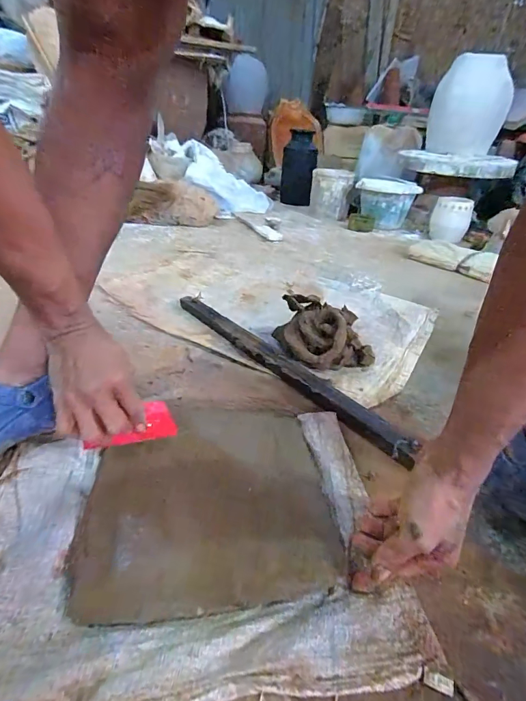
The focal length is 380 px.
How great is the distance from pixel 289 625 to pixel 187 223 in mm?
1257

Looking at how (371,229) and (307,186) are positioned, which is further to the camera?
(307,186)

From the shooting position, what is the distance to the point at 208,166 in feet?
5.20

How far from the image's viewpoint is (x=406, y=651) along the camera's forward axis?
1.025ft

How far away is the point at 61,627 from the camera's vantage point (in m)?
0.32

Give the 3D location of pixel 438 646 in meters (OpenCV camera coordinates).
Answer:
(0.147, 0.248, 0.317)

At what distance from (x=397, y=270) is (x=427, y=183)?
94.7cm

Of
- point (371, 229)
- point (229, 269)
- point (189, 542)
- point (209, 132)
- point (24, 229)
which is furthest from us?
point (209, 132)

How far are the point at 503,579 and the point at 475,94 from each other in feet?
5.44

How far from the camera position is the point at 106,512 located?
0.40m

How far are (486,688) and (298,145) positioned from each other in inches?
70.30

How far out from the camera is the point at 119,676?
28.6cm

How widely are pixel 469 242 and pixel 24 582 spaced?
1561mm

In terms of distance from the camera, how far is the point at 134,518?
15.52 inches

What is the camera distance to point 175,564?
36.3cm

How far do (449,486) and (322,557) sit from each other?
0.472 feet

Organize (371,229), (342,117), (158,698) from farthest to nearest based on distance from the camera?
(342,117)
(371,229)
(158,698)

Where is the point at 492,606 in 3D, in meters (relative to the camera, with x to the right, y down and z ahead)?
(0.213, 0.238, 0.352)

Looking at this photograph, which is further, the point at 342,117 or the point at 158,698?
the point at 342,117

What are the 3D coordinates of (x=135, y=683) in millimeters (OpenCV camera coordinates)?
(-96, 250, 284)

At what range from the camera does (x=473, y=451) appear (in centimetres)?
29.0

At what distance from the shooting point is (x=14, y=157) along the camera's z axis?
0.31 meters

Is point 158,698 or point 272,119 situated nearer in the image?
point 158,698
